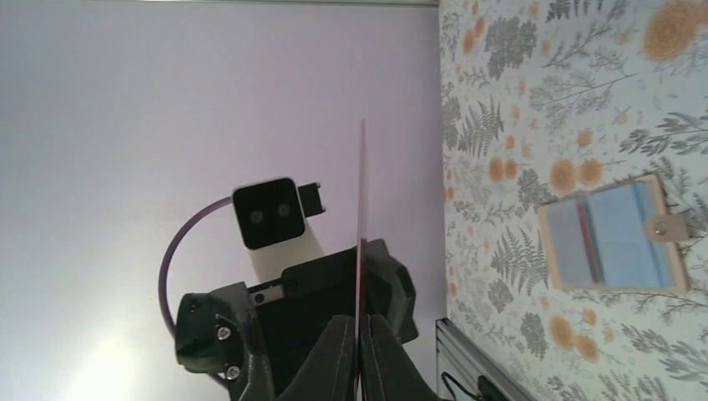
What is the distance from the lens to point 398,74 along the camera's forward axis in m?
0.782

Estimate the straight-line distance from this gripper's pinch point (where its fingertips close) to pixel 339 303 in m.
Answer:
0.131

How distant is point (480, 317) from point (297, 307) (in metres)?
0.530

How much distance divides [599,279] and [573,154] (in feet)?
0.464

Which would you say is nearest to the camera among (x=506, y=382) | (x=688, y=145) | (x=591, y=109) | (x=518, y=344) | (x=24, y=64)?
(x=688, y=145)

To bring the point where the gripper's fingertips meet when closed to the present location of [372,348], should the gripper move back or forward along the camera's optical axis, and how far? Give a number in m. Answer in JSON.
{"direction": "back", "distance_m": 0.022}

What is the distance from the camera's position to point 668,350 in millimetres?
317

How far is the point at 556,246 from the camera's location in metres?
0.433

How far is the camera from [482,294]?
63.8 centimetres

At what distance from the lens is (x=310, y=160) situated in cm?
76.9

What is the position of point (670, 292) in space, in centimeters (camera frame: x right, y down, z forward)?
(27.4, 7.8, 30.9)

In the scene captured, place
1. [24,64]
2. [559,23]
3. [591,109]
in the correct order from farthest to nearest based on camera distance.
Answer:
1. [24,64]
2. [559,23]
3. [591,109]

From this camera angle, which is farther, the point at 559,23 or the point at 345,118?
the point at 345,118

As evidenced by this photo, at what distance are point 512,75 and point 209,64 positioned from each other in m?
0.567

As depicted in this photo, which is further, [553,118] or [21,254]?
[21,254]

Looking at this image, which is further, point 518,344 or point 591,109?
point 518,344

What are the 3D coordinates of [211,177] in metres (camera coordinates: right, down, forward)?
(-0.296, -0.054, 0.736)

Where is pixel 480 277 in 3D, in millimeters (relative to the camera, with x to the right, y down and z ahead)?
(225, 133, 643)

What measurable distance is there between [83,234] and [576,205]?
84.4 cm

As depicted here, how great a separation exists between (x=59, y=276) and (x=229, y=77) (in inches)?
20.43

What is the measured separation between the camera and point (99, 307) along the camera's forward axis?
72.1 centimetres

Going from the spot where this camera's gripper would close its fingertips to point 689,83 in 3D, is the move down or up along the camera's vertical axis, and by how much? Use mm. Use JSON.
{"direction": "up", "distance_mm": 131}

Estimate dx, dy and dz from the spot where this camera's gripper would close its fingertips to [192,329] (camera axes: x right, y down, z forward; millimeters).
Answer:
(-127, 62, 178)

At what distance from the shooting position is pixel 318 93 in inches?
29.88

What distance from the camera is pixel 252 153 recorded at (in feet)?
2.448

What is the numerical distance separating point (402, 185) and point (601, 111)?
0.468 meters

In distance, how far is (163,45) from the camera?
27.60 inches
